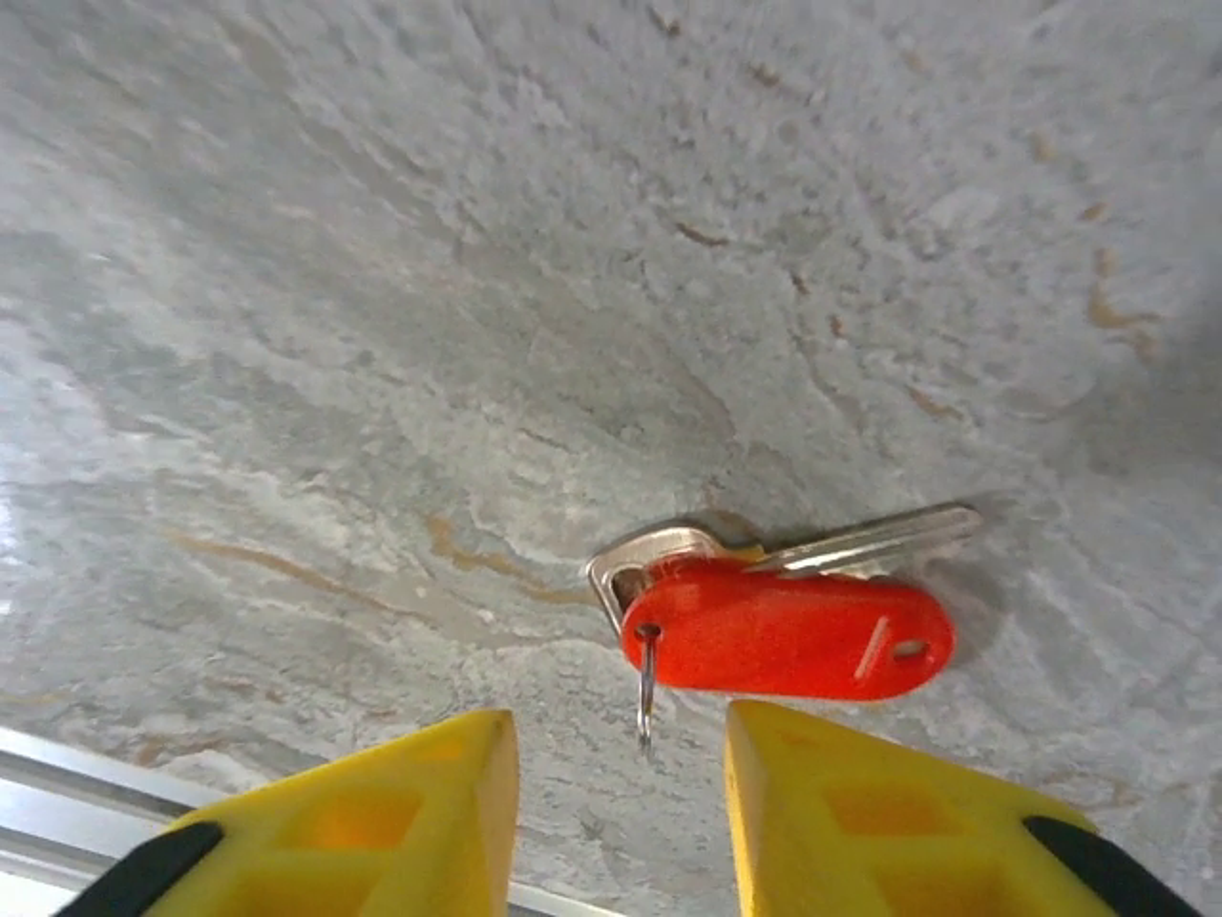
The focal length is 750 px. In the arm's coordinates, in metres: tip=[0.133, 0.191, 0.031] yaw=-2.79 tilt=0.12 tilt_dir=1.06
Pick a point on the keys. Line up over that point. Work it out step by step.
Keys: at (783, 631)
Where the gripper would land: (631, 642)
Offset right in the picture: about 0.022 m
Offset up in the picture: about 0.002 m
Picture right, in the arm's axes = (cos(yaw), sin(yaw)) = (cos(-2.79), sin(-2.79)) = (-0.939, -0.344)
Picture up, in the arm's axes = (-sin(yaw), cos(yaw)) = (0.344, -0.939)
Move = offset right * picture right + offset up * picture up = 0.022 * (-0.939, -0.344) + 0.002 * (0.344, -0.939) = (-0.020, -0.009) m
Goal = tip + move = (0.133, 0.191) + (-0.020, -0.009) = (0.113, 0.182) m
Distance to move = sqrt((-0.020)^2 + (-0.009)^2) = 0.022 m
Lined up before the move (within 0.02 m)? 0.022 >= 0.02, so no
